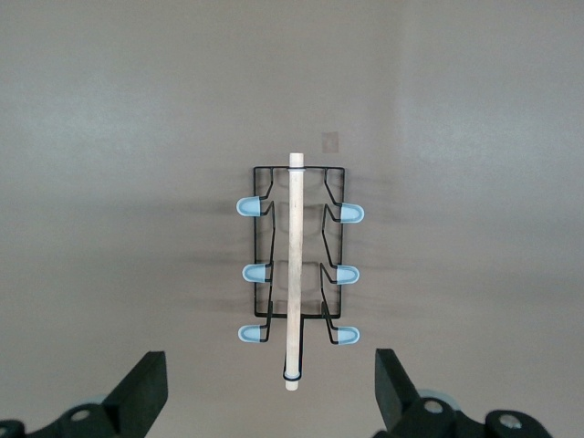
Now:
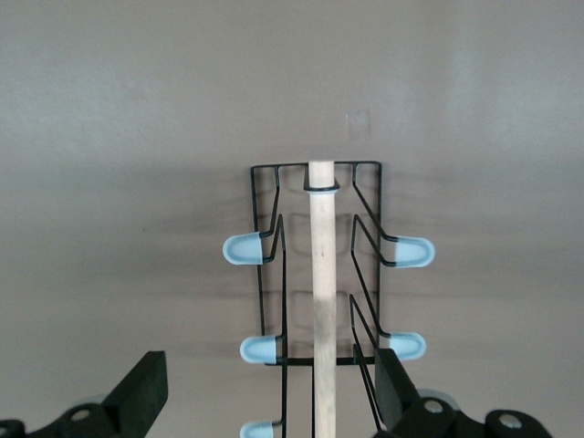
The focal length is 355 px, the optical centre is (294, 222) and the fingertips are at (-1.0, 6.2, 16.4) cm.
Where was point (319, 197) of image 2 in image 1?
[294, 174]
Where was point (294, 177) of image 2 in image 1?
[283, 176]
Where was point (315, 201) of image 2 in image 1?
[291, 174]
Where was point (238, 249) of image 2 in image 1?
[246, 206]
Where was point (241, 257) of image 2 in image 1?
[246, 211]
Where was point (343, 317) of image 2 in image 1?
[315, 282]
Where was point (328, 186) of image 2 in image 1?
[300, 166]
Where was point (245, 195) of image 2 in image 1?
[248, 188]
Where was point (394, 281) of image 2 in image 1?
[353, 256]
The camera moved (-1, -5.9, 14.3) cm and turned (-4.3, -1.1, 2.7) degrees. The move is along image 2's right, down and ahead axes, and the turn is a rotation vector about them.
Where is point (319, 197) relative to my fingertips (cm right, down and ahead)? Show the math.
In image 1: (294, 174)
Lens distortion: small
Without the rotation = (294, 174) rotated by (4.3, 1.1, -2.7) degrees = (298, 146)
Disparity in y = 146 − 197 = -51 px
Pixels from centre = 146 − 222 = -76 px
Depth = (focal length × move down − pixels from centre × move ahead) ÷ disparity = (355 × (-5.9) − (-76) × 14.3) ÷ (-51) = (-2094.5 − (-1086.8)) ÷ (-51) = -1007.7 ÷ (-51) = 19.8 cm
Right of the camera = (x − centre x) × depth ÷ focal length = (319 − 294) × 19.8 ÷ 355 = 1.4 cm
Down from the camera = (y − centre y) × depth ÷ focal length = (197 − 222) × 19.8 ÷ 355 = -1.4 cm
Offset = (right, down, depth) − fingertips = (1.4, -1.4, 19.8) − (-1.0, 6.2, 16.4) = (2.4, -7.6, 3.4) cm
Between the fingers? no
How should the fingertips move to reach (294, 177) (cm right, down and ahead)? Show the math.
In image 1: (283, 176)
Lens distortion: small
Without the rotation = (283, 176) rotated by (4.3, 1.1, -2.7) degrees = (287, 149)
Disparity in y = 149 − 177 = -28 px
Pixels from centre = 149 − 222 = -73 px
Depth = (focal length × move down − pixels from centre × move ahead) ÷ disparity = (355 × (-5.9) − (-73) × 14.3) ÷ (-28) = (-2094.5 − (-1043.9)) ÷ (-28) = -1050.6 ÷ (-28) = 37.5 cm
Right of the camera = (x − centre x) × depth ÷ focal length = (294 − 294) × 37.5 ÷ 355 = 0.0 cm
Down from the camera = (y − centre y) × depth ÷ focal length = (177 − 222) × 37.5 ÷ 355 = -4.8 cm
Offset = (right, down, depth) − fingertips = (0.0, -4.8, 37.5) − (-1.0, 6.2, 16.4) = (1.0, -11.0, 21.1) cm
Between the fingers? no
